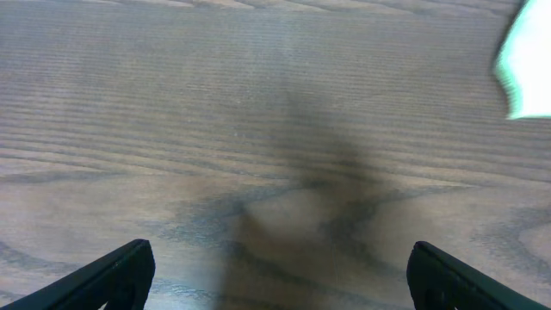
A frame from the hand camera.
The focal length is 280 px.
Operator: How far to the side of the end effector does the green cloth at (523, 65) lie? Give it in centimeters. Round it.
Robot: Right: 22cm
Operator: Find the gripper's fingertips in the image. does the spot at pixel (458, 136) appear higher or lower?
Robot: Higher
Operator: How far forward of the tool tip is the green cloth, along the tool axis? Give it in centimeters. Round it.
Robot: 18cm
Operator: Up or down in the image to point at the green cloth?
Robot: Up
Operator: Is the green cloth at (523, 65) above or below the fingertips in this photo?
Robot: Above
